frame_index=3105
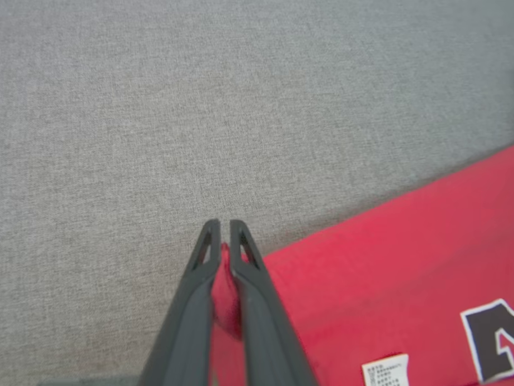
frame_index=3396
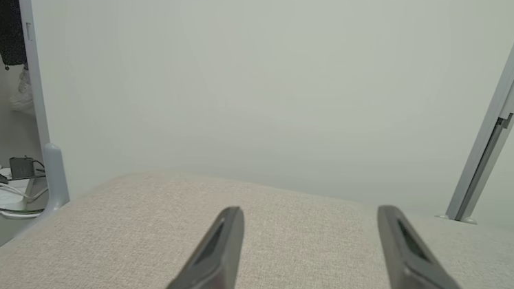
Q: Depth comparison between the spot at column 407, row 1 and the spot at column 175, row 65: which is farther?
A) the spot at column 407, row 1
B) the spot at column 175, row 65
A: B
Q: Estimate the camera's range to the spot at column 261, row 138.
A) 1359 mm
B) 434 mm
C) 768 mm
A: C
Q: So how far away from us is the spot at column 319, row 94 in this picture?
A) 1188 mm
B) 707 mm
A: B
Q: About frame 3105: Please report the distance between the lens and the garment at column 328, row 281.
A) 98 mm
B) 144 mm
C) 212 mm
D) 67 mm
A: B
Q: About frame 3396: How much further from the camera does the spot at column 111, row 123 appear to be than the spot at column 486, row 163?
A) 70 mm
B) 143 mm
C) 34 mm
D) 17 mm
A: B
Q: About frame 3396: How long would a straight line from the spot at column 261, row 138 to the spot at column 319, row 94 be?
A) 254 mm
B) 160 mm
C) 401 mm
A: B
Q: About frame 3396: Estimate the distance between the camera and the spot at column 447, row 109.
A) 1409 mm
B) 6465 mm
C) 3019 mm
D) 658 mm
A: D
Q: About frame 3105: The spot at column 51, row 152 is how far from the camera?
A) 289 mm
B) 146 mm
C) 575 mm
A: B
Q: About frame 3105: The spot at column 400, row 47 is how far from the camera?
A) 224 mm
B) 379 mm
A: A
